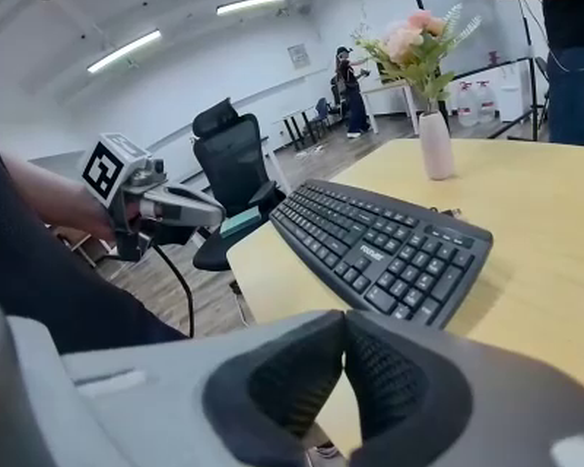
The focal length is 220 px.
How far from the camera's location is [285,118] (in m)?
4.215

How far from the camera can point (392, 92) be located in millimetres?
3273

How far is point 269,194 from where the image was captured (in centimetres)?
123.6

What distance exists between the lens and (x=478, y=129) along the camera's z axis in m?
1.919

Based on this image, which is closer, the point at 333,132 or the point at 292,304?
the point at 292,304

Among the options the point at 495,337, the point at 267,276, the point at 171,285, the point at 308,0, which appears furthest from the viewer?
the point at 308,0

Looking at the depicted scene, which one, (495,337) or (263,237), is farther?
(263,237)

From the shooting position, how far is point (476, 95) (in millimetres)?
1922

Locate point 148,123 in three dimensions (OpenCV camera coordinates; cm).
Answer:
(-281.2, -194.5, 366.4)

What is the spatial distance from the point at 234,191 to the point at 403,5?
12.434ft

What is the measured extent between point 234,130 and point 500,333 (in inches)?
58.82

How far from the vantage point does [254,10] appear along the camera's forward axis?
3227 mm

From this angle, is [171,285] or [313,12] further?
[313,12]

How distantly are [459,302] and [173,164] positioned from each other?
482.7 centimetres

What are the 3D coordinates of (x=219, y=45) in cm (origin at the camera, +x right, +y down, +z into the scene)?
(-159.5, -350.9, 340.8)

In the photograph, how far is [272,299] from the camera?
346mm

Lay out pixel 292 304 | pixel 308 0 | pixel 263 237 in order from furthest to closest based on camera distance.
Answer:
1. pixel 308 0
2. pixel 263 237
3. pixel 292 304

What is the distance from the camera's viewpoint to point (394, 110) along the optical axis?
347.0 centimetres

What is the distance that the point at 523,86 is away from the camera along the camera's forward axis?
4.342 ft

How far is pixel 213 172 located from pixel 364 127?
3258mm

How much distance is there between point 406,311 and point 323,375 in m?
0.131

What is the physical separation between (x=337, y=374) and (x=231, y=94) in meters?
4.867

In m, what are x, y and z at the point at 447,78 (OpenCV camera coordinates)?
(0.237, -0.246, 0.238)
